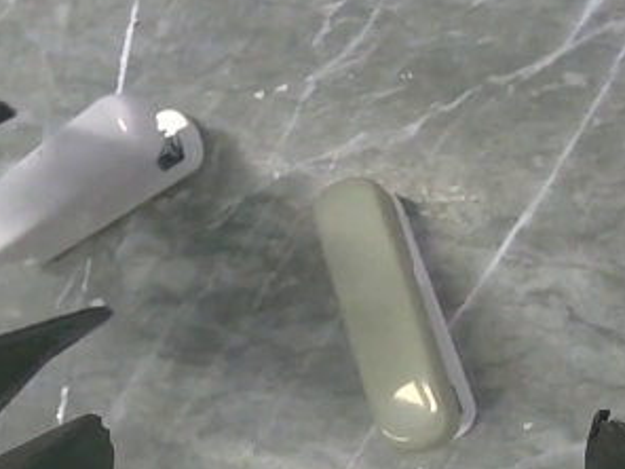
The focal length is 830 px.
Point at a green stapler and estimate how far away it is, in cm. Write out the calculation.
Pixel: (395, 307)
Edges: (341, 180), (436, 444)
Size in pixels = sqrt((436 - 341)^2 + (444 - 180)^2) = 281 px
True size ≈ 10.4 cm
Depth = focal length * true size / size in pixels = 830 * 10.4 / 281 = 30.7 cm
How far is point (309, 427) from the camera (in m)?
0.356
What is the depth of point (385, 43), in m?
0.341
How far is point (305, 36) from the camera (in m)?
0.351
